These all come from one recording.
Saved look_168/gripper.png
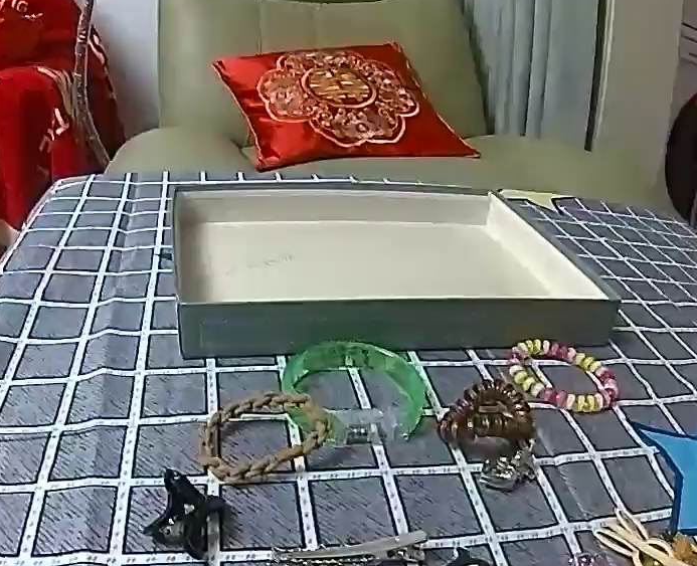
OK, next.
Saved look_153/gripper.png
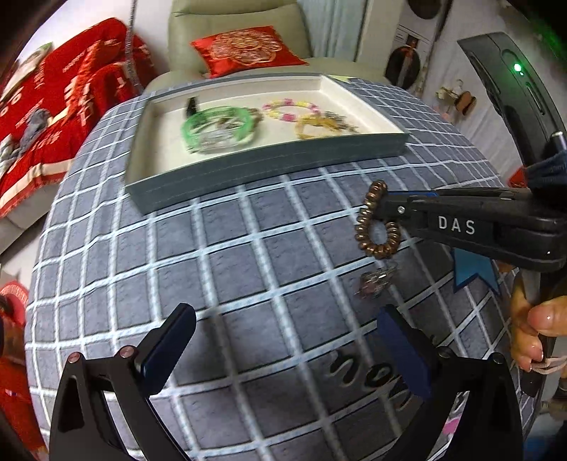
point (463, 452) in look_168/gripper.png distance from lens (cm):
29
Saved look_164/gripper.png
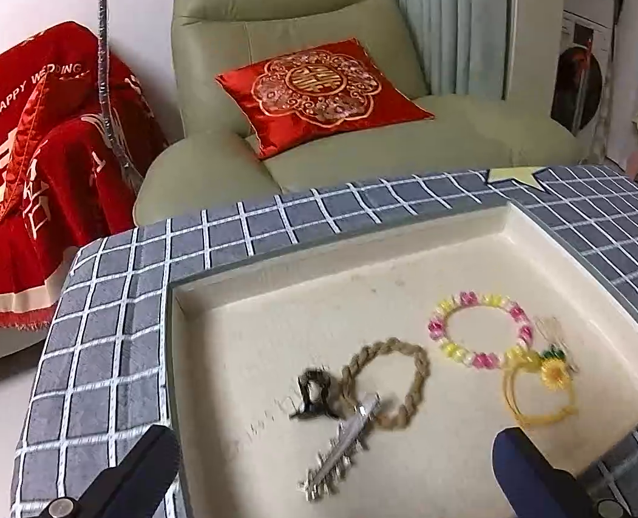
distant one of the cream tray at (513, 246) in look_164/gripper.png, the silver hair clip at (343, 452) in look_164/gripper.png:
cream tray
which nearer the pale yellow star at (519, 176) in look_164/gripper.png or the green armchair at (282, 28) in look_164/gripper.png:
pale yellow star
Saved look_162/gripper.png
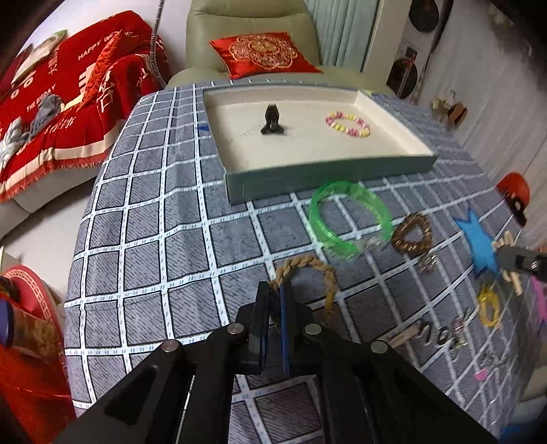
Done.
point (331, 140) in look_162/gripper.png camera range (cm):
24
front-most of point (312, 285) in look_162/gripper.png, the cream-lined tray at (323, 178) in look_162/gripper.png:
point (312, 285) in look_162/gripper.png
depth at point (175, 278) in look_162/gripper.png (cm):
13
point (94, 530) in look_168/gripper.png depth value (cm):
22
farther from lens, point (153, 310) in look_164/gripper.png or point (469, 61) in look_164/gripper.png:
point (469, 61) in look_164/gripper.png
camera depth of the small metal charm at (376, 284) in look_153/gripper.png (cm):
14
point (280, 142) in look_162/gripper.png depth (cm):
22
